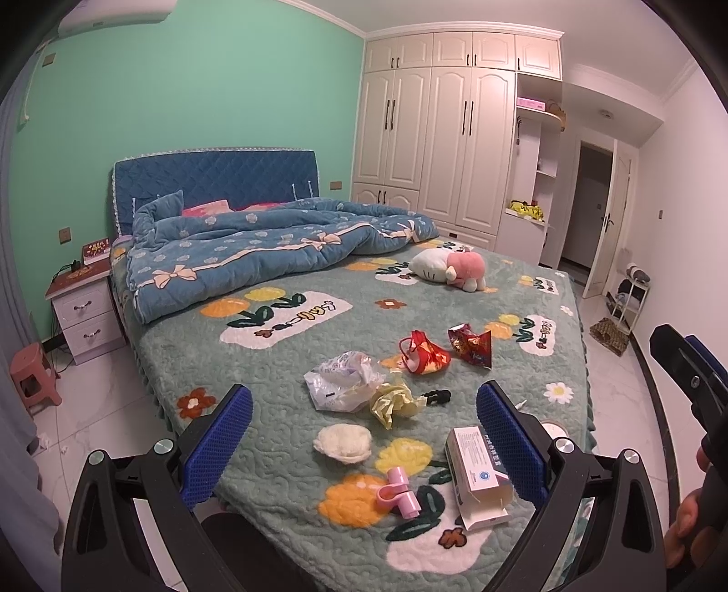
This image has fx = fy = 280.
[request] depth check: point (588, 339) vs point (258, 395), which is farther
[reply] point (588, 339)
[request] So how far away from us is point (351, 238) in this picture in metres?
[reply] 1.08 m
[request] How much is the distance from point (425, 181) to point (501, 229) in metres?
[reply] 0.83 m
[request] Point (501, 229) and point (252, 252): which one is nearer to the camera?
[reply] point (252, 252)
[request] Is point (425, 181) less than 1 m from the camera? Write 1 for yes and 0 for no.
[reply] 0
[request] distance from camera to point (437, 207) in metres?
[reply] 2.41 m
